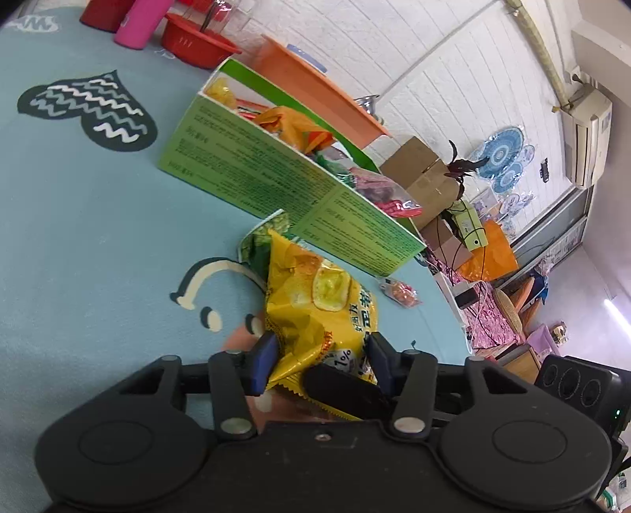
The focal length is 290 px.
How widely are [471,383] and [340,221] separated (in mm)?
201

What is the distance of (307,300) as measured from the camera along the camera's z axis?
160 millimetres

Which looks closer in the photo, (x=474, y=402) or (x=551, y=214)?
(x=474, y=402)

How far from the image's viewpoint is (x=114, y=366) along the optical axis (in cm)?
9.5

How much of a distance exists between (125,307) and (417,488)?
0.443 ft

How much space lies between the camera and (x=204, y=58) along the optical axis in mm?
376

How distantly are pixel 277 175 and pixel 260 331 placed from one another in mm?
115

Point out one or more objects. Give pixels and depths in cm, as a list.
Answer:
- crinkled yellow foil snack bag (316, 312): 15.5 cm
- teal printed tablecloth (79, 237): 11.1 cm

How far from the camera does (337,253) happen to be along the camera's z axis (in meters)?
0.29

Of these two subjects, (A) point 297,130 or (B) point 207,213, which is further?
(A) point 297,130

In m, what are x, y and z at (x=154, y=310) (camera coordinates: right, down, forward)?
(-0.083, 0.020, 0.126)

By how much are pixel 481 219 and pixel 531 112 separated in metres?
0.68

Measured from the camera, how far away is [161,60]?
1.024 ft

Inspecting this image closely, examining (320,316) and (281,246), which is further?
(281,246)

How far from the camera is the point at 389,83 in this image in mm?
681

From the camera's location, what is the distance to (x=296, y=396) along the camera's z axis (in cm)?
15.4

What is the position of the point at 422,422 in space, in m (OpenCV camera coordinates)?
(0.023, 0.036, 0.060)

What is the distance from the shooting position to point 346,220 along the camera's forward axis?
257 mm
